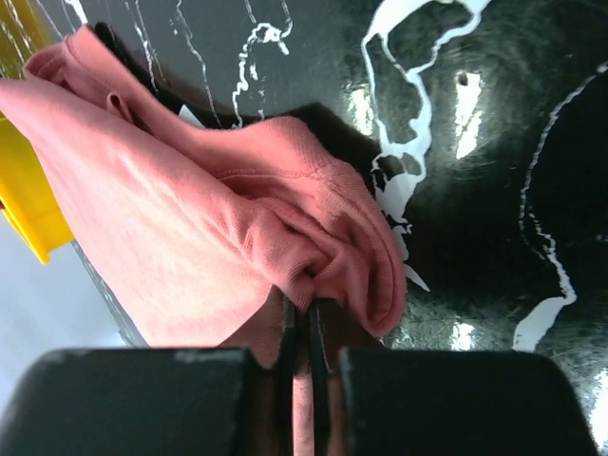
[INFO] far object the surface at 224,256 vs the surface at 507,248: the surface at 224,256
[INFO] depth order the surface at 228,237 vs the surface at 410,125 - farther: the surface at 228,237
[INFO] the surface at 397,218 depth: 108 mm
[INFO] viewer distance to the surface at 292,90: 114 mm
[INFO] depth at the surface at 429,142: 90 mm
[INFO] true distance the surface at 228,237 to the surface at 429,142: 76 mm
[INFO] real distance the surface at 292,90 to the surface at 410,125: 41 mm
